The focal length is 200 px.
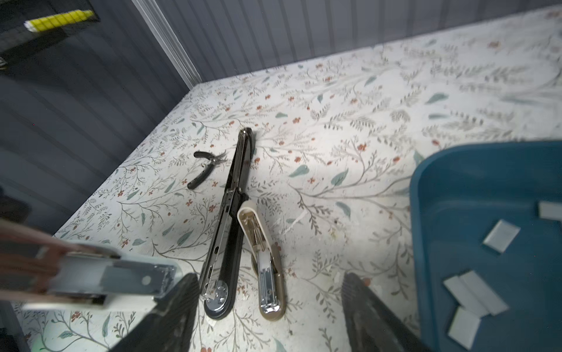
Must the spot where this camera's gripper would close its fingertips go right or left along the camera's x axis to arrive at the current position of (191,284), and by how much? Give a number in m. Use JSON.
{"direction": "left", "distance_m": 0.032}

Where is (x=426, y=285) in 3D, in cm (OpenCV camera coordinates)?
(9.6, 6.5, 12.0)

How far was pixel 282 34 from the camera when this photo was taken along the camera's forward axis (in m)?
0.56

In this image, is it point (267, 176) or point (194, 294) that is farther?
point (267, 176)

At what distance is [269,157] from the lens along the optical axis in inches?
13.84

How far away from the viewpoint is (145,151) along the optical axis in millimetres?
560

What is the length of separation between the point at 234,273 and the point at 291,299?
74 millimetres

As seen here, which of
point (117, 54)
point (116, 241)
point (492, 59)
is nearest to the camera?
point (492, 59)

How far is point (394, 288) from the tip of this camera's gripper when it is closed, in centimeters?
14.8

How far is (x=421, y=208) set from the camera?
7.44 inches

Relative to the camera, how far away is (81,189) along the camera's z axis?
537mm

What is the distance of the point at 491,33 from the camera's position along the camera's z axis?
1.092 ft

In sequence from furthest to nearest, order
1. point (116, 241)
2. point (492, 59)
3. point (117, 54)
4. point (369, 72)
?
point (117, 54) > point (369, 72) > point (116, 241) > point (492, 59)

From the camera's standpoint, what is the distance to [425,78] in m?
0.33

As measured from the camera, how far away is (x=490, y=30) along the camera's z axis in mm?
338

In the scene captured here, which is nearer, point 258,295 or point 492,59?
point 258,295

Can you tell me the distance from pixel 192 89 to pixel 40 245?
2.500 ft

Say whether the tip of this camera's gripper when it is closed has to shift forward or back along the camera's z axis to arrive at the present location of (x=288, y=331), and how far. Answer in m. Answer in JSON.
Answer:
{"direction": "forward", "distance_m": 0.093}

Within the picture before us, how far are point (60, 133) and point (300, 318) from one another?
0.68 metres

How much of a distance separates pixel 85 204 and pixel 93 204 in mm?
40

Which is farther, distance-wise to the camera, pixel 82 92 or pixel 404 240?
pixel 82 92

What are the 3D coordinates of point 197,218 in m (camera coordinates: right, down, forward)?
(-0.121, 0.073, 0.325)

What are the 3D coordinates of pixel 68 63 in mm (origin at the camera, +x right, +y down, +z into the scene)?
(-514, -256, 500)

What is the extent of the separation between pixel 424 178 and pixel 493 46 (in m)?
0.33

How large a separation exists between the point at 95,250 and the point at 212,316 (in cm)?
15.9

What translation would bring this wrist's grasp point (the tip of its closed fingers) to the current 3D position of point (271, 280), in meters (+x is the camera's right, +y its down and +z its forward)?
(0.002, 0.055, 0.110)

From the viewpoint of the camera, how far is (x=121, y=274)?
4.15 inches
